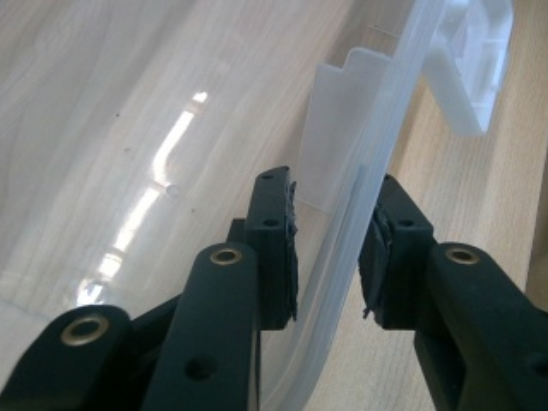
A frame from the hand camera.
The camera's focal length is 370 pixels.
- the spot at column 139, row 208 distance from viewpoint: 17.7 cm
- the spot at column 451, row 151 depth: 19.3 cm
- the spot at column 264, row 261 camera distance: 8.3 cm
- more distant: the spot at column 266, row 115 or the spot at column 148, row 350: The spot at column 266, row 115
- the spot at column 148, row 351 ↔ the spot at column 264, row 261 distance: 2.9 cm
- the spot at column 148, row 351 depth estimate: 6.8 cm
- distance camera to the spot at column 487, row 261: 7.1 cm
